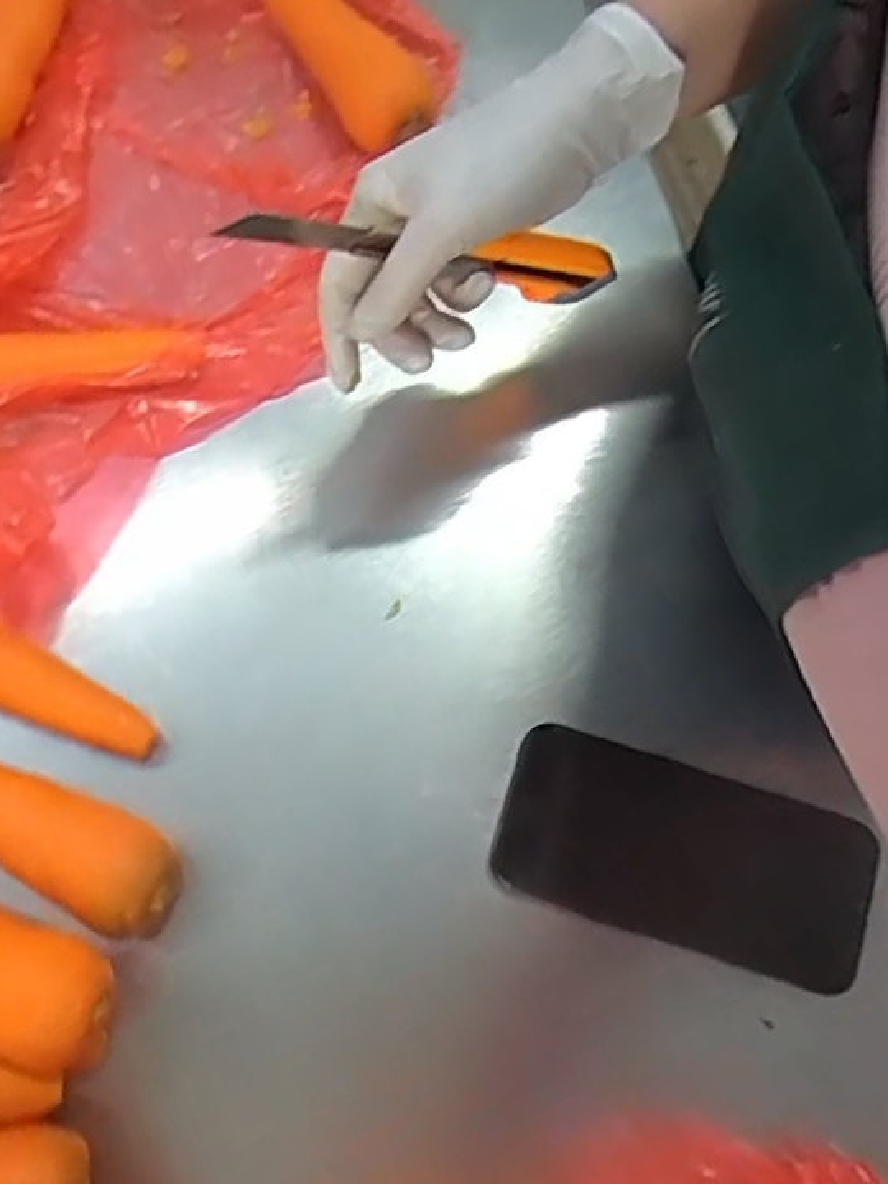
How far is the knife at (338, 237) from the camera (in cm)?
42.0
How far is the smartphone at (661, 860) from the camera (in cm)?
46.3
